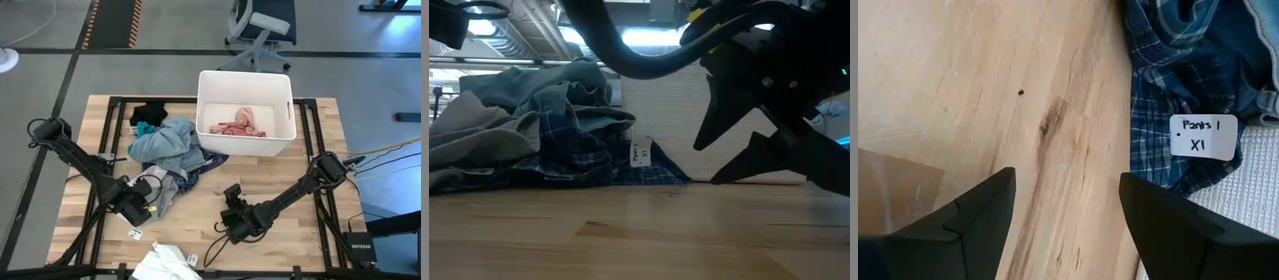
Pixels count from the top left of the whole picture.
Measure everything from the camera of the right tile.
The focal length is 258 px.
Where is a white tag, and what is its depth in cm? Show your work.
Pixel: (1201, 136)
Opposite edges: (1203, 114), (1203, 157)
Size in pixels = 157 - 114 = 43 px
Real size ≈ 3.4 cm
Distance from the camera = focal length × real size / size in pixels = 258 × 3.4 / 43 = 20.4 cm
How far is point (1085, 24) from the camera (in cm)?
17.6
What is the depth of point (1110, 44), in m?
0.20
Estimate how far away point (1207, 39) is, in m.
0.18
